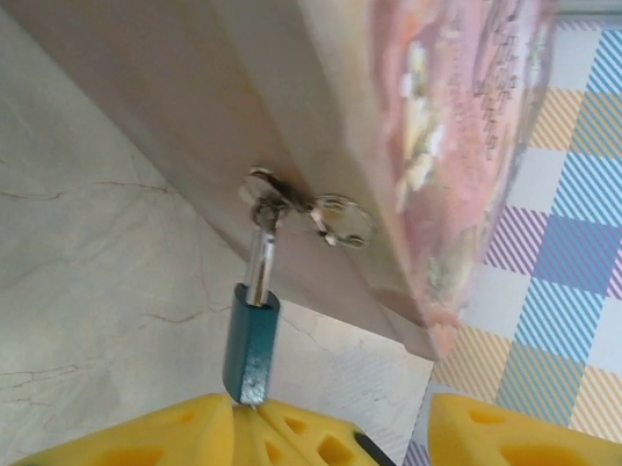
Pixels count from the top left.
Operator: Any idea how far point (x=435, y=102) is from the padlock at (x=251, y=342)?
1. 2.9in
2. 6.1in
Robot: 1.
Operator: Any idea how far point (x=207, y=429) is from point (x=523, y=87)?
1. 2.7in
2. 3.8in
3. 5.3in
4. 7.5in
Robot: 4.
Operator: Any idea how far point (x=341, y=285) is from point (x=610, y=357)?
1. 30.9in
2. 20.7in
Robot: 2.
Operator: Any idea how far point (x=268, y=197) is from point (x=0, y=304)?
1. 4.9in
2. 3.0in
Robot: 2.
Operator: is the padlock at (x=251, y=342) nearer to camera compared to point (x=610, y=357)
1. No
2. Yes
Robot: 2.
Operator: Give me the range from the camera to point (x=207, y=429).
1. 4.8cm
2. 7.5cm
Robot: 2.
